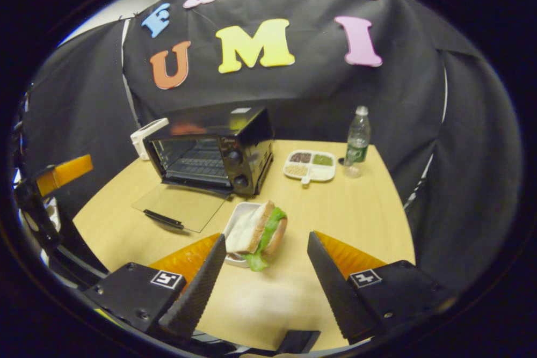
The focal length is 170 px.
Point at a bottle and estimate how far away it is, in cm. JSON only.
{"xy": [360, 128], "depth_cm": 40.7}
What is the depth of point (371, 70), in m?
0.494
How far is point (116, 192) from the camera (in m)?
0.558
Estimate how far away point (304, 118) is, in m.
0.726
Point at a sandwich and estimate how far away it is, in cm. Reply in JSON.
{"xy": [255, 238], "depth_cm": 21.2}
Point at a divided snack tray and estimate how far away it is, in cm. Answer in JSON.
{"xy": [300, 168], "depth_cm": 53.3}
